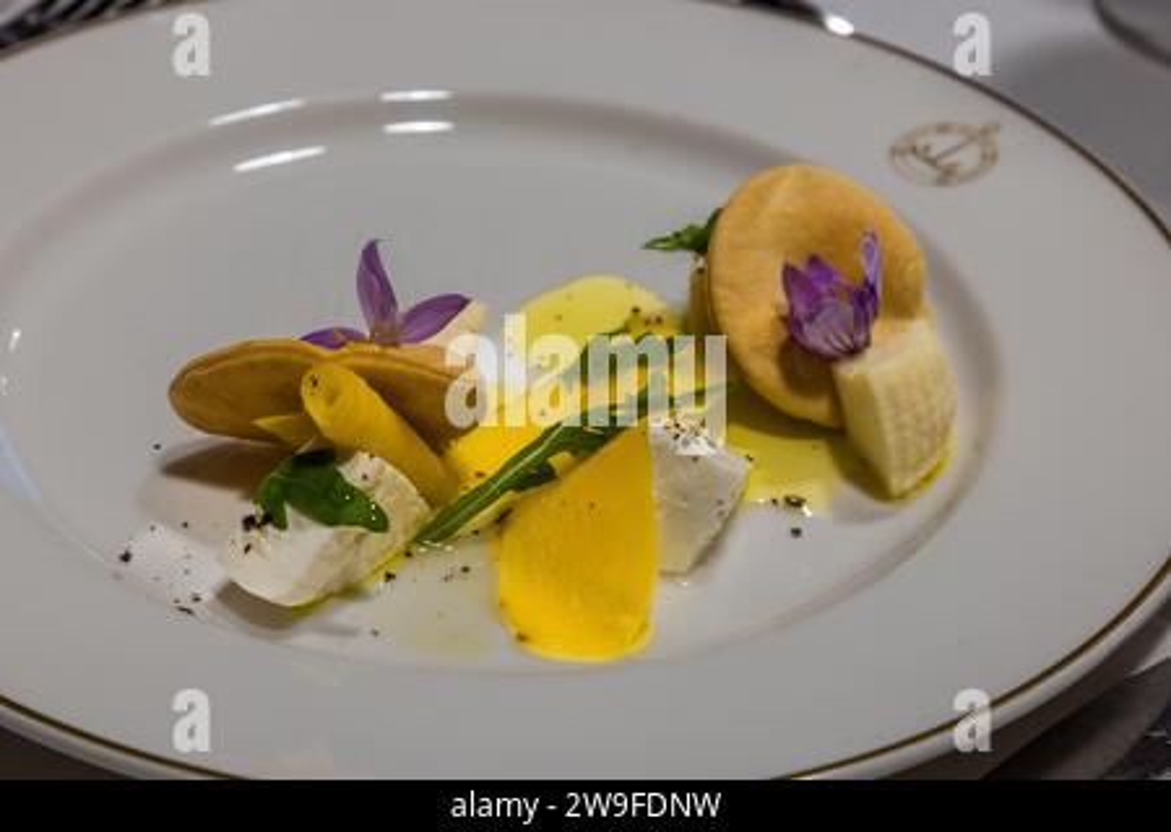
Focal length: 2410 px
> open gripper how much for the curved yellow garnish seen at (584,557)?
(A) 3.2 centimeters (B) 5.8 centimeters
A
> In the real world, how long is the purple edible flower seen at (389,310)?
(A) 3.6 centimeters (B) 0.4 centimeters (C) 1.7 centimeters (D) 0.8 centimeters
A
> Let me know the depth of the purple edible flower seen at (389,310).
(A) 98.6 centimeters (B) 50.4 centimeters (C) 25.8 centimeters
B
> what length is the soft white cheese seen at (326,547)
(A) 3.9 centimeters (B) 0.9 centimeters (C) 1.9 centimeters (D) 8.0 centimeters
A
